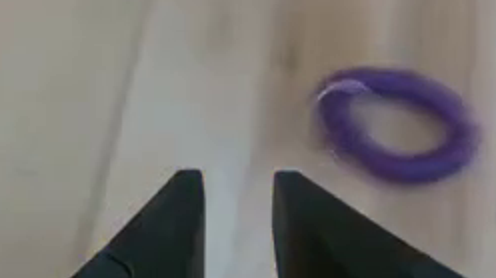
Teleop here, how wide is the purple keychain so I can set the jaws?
3.9 centimetres

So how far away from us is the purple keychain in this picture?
22.5 centimetres

